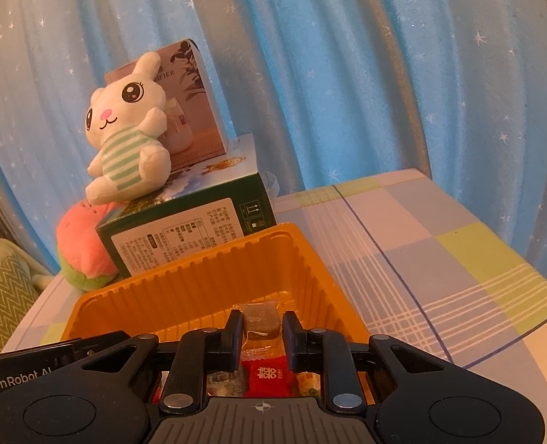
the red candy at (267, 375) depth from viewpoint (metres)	0.194
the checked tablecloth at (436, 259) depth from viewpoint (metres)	0.289
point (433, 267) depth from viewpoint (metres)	0.281
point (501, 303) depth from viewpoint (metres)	0.209
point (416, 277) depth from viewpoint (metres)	0.277
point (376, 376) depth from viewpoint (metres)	0.074
